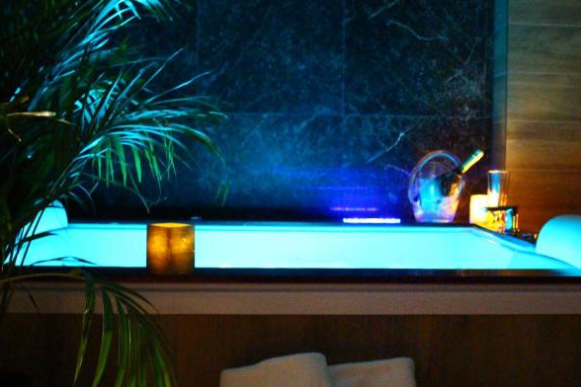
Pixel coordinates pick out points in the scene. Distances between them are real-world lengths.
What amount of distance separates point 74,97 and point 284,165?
83.3 inches

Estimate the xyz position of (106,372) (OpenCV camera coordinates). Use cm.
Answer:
(-47, 46, 232)

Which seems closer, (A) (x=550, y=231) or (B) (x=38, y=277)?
(B) (x=38, y=277)

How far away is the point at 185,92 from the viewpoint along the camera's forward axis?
3.95 m

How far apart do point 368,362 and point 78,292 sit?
0.74 meters

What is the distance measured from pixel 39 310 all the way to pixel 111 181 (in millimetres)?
371

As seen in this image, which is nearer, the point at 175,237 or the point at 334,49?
the point at 175,237

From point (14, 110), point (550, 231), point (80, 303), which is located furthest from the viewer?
point (550, 231)

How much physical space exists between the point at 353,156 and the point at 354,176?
0.09m

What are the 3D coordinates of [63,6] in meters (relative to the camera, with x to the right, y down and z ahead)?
(-0.48, -0.40, 1.94)

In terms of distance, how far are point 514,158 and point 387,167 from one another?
1.80 feet

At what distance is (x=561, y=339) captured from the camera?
2334 millimetres

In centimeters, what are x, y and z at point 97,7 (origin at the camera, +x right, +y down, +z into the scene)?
(-45, -44, 216)

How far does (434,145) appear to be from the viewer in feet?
13.4

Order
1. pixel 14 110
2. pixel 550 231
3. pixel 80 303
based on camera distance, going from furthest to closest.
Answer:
pixel 550 231, pixel 80 303, pixel 14 110

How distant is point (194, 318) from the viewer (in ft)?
7.51

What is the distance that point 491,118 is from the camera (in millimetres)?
4128

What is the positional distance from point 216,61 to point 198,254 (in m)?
0.91

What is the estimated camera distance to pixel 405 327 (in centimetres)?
232

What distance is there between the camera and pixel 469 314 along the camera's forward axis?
232cm

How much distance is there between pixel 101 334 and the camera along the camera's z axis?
229 cm

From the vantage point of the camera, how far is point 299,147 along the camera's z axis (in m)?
4.01

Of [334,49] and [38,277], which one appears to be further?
[334,49]
